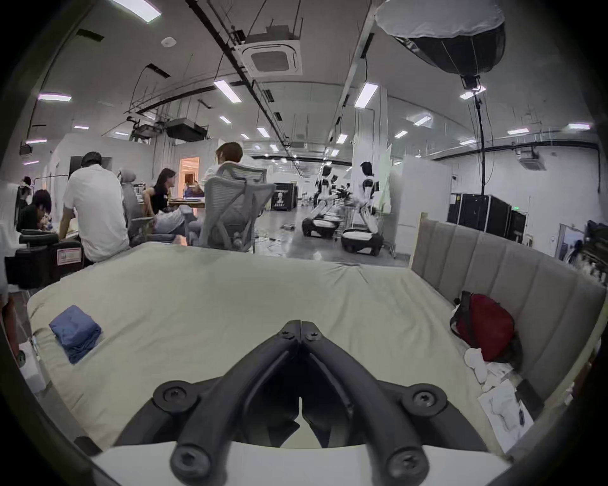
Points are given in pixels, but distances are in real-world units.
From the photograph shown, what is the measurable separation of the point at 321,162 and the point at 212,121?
5139mm

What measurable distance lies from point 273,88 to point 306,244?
6076 mm

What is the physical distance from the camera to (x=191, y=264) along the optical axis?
0.851m

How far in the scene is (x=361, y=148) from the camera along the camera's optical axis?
5.233 metres

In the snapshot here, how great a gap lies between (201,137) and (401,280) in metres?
8.017

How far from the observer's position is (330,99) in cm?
526.4

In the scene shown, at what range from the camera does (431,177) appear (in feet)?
8.003

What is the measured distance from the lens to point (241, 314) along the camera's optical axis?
0.538 metres

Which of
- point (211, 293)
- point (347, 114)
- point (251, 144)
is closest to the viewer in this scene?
point (211, 293)

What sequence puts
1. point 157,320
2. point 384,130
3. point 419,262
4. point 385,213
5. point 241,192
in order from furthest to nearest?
point 384,130, point 385,213, point 241,192, point 419,262, point 157,320

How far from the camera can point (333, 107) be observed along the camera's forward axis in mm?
5660

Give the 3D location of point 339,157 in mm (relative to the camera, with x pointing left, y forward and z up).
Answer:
(-1559, 7269, 3801)

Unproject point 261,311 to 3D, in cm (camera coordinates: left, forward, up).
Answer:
(14.4, 57.0, -23.0)

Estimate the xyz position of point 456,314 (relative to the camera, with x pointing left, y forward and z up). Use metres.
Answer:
(-0.550, 0.465, -0.258)

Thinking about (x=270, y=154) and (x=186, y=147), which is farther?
(x=270, y=154)

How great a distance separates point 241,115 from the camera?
5962 mm

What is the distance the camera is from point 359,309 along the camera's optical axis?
624 mm

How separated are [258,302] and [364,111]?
663.6 centimetres

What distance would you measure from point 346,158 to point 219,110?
593.1 cm

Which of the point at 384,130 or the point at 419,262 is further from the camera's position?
the point at 384,130

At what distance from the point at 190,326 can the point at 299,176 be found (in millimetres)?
7441

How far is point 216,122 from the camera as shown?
598.8cm

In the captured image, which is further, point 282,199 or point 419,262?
point 282,199
